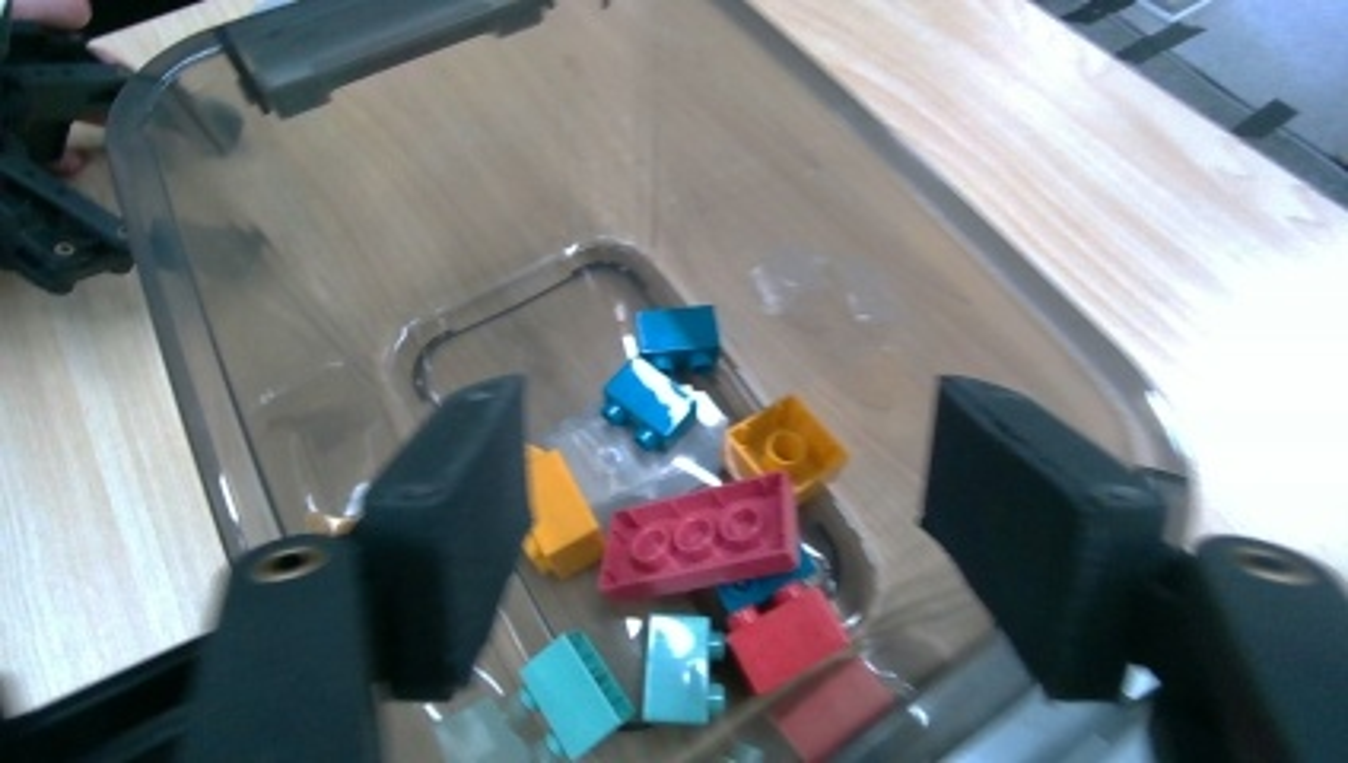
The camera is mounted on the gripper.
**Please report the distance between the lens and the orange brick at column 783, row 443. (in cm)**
24.4

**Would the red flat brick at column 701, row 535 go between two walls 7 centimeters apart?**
yes

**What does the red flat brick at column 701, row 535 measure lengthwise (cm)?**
6.3

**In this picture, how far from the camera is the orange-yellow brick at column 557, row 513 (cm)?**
23.2

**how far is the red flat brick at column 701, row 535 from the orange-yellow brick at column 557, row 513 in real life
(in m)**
0.049

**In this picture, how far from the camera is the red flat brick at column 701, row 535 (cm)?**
22.1

